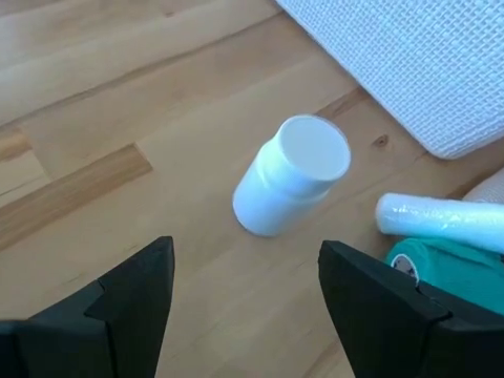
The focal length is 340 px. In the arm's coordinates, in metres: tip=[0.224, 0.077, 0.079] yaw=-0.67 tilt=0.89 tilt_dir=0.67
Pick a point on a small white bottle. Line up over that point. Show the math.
Small white bottle: at (291, 172)
Where the gripper would land: (192, 302)
Error right in the picture ~ 0.026 m
Error up in the picture ~ 0.043 m
Picture right, in the arm's axes = (cos(yaw), sin(yaw)) = (cos(-0.67), sin(-0.67)) = (0.784, -0.621)
Picture up, in the arm's axes = (-sin(yaw), cos(yaw)) = (0.621, 0.784)
Move = error right * picture right + error up * picture up = 0.026 * (0.784, -0.621) + 0.043 * (0.621, 0.784) = (0.047, 0.018) m
Target = tip + move = (0.224, 0.077) + (0.047, 0.018) = (0.271, 0.095) m
Length of the move = sqrt(0.047**2 + 0.018**2) = 0.050 m
Lined up already (within 0.02 m)? 0.050 >= 0.02, so no
